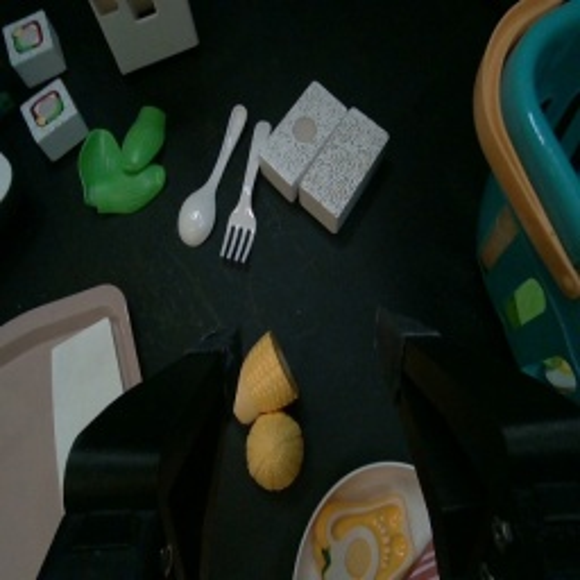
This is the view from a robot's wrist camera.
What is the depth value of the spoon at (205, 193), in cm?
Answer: roughly 29.0cm
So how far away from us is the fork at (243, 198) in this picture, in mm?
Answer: roughly 289mm
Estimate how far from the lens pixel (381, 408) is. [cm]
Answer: roughly 24.0cm
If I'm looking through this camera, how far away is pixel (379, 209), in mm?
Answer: roughly 284mm
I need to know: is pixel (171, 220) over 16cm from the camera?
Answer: yep
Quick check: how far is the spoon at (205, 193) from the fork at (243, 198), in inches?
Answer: roughly 1.2in
